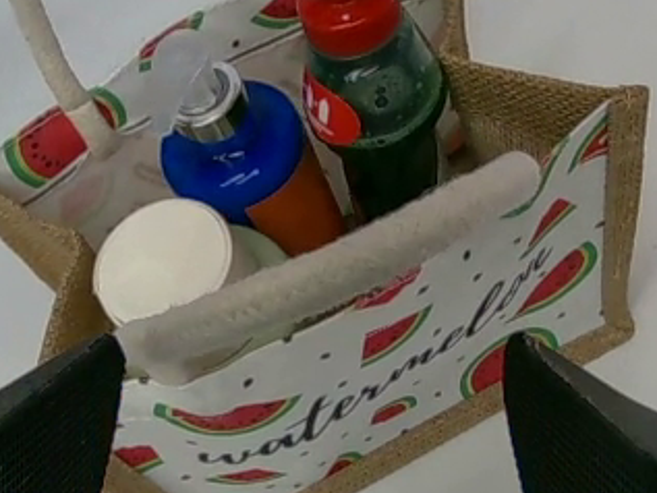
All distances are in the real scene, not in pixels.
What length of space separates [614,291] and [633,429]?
0.24 m

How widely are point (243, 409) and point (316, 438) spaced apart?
5.4 cm

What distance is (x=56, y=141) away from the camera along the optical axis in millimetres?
308

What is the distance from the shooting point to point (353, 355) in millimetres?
254

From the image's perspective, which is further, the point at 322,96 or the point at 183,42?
the point at 183,42

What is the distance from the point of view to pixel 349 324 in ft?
0.78

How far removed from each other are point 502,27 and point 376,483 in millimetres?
262

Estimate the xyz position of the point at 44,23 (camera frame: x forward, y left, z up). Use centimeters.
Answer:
(27.9, 9.8, 7.7)

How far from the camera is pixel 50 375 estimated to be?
4.73 inches

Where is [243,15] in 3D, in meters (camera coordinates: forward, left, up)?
(0.312, 0.033, 0.089)

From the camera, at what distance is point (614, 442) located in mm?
96

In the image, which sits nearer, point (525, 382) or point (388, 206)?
point (525, 382)

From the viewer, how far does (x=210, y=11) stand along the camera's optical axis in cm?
30.8

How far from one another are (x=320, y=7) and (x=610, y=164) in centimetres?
10.6

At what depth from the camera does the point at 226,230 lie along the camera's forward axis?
0.26m

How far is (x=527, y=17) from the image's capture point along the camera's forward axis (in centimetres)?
45.9

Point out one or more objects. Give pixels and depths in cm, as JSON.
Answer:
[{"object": "brown canvas bag", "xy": [353, 378], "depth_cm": 26.8}]
